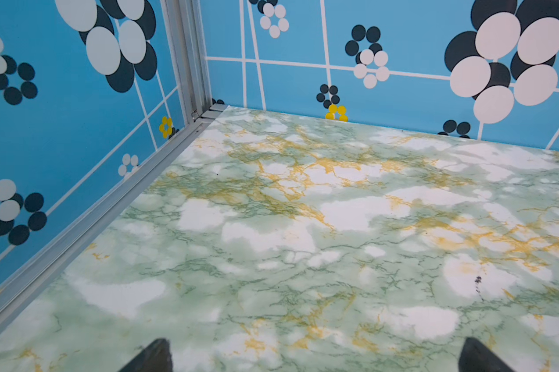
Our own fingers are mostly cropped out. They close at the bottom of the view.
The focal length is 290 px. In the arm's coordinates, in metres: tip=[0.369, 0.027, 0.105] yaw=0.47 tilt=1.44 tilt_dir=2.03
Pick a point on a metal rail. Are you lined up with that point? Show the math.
Metal rail: pixel (57, 259)
Going straight down, the gripper lands: below the image
Offset right in the image ≈ -0.208 m
Offset up in the image ≈ 0.129 m
Image right, in the arm's axes = (cos(yaw), sin(yaw)) = (cos(0.47), sin(0.47)) = (0.892, 0.453)
Image up, in the arm's axes = (-sin(yaw), cos(yaw)) = (-0.453, 0.892)
Move = offset right × image right + offset up × image up = -0.208 × (0.892, 0.453) + 0.129 × (-0.453, 0.892) = (-0.244, 0.021) m
Target = tip + move = (0.369, 0.027) + (-0.244, 0.021) = (0.125, 0.048) m
Distance to move = √((-0.244)² + 0.021²) = 0.245 m
Lined up (within 0.02 m)? 0.245 ≥ 0.02, so no
